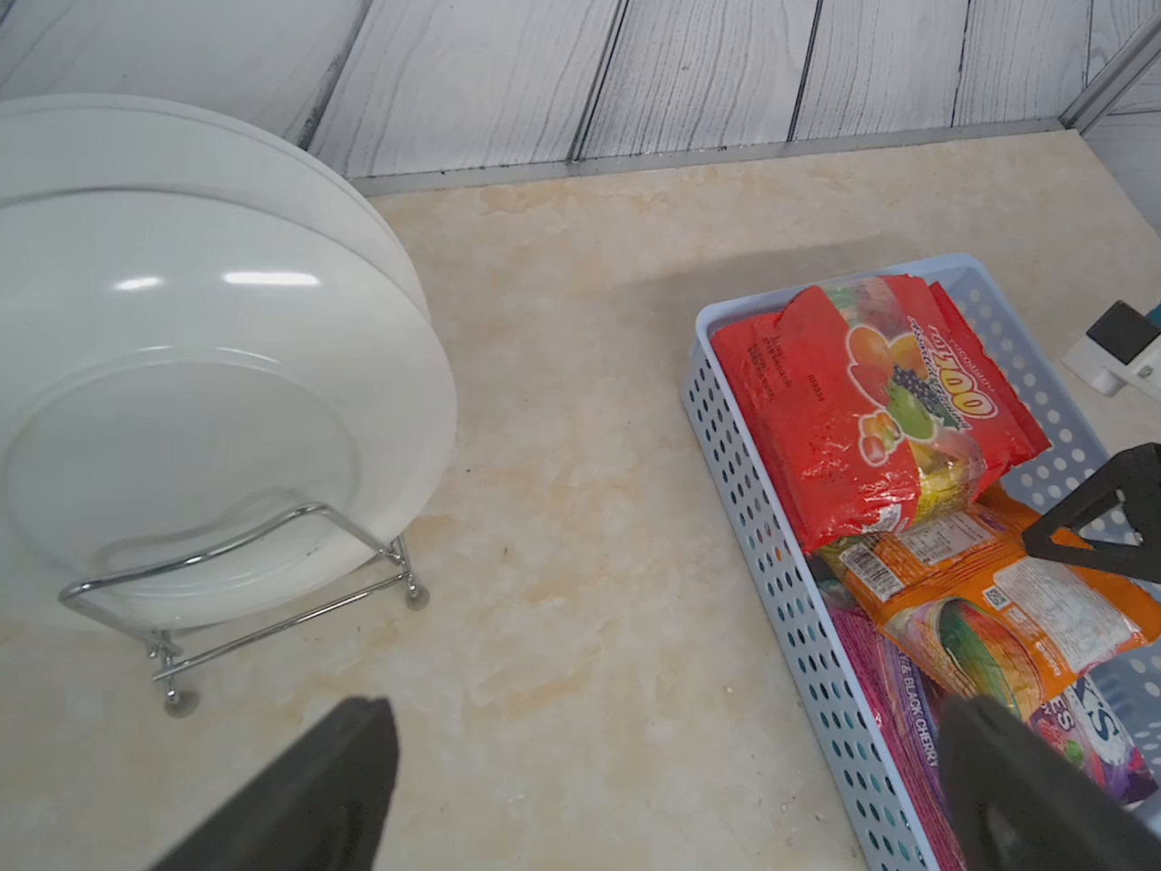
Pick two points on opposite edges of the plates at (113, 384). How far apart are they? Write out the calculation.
Real span ≈ 13.0 cm
Edge pixels: (62, 195), (161, 558)
Apparent span = √((161 - 62)² + (558 - 195)²) = 376 px
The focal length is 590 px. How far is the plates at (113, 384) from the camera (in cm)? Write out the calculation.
Distance from the camera = focal length · real span / apparent span = 590 · 13.0 / 376 = 20.4 cm
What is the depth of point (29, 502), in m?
0.20
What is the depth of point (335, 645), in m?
0.32
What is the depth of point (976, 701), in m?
0.09
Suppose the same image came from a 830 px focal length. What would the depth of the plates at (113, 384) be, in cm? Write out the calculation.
Distance from the camera = focal length · real span / apparent span = 830 · 13.0 / 376 = 28.7 cm
